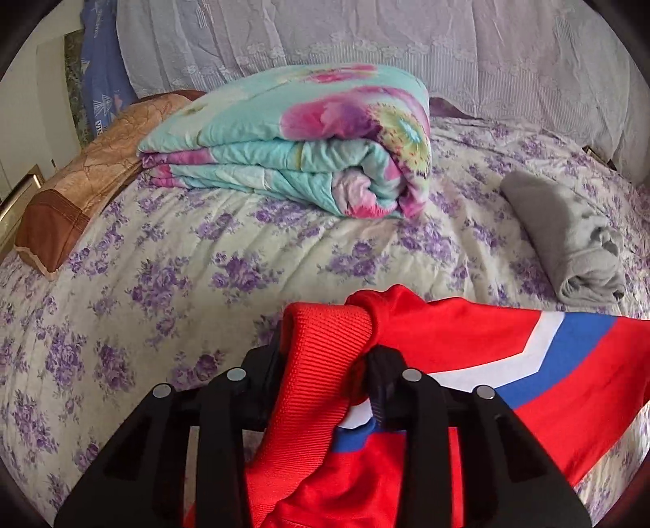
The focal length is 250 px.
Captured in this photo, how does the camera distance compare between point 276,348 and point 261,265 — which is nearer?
point 276,348

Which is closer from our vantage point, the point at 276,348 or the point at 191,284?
the point at 276,348

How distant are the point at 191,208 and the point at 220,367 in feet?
0.673

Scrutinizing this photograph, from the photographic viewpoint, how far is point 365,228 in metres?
0.246

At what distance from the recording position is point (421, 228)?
24.3 cm

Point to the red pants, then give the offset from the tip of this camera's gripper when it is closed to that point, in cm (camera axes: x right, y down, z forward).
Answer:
(508, 378), offset (13.4, 4.6, -0.1)

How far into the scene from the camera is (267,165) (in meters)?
0.266

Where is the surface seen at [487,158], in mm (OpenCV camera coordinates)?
(326, -215, 383)

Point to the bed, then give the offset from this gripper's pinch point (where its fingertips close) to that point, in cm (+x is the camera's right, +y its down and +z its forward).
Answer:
(183,252), offset (-14.4, -4.9, 10.0)

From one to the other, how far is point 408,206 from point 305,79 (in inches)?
10.94

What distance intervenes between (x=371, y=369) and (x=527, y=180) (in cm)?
38.6

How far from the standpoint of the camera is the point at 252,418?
65mm

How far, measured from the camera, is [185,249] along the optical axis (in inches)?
9.17

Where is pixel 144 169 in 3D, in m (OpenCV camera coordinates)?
(-0.318, -0.173, 0.337)

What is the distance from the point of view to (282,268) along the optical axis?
0.218 meters

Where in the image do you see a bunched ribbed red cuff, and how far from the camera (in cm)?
(321, 366), 8.3 cm

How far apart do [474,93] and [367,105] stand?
1.442 feet

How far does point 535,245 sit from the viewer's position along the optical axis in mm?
238

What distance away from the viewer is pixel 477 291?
0.673 ft

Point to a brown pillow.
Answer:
(81, 179)

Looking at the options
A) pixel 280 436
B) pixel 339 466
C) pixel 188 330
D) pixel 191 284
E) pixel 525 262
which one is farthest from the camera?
pixel 525 262

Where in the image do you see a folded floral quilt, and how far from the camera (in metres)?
(301, 138), 0.236 metres
